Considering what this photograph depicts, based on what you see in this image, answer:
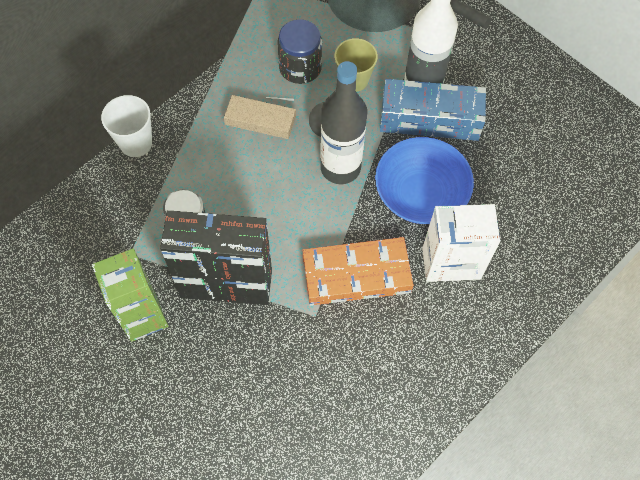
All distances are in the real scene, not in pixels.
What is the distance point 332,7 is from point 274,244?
528 mm

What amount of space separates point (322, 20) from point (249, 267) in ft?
2.101

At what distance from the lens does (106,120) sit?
1487 mm

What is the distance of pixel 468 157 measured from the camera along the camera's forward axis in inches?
61.19

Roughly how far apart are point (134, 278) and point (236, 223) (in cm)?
17.2

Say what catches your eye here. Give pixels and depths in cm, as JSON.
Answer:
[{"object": "bottle", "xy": [343, 129], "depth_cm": 135.4}, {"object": "jar", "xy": [300, 51], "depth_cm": 152.4}]

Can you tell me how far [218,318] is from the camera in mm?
1420

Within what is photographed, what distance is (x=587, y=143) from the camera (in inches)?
61.79

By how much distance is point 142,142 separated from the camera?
150.3cm

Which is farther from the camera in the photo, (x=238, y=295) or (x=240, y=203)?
(x=240, y=203)

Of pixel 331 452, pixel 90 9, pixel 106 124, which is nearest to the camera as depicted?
pixel 331 452

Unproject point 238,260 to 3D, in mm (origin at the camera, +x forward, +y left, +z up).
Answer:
(1253, 123, -31)

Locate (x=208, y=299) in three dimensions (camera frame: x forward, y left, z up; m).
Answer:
(1.426, 0.191, -0.102)

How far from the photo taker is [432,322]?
4.663ft

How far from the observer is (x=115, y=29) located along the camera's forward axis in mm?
1848

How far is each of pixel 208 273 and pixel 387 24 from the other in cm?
66.3

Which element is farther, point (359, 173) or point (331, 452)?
point (359, 173)

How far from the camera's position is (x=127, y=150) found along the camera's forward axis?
1.518 metres
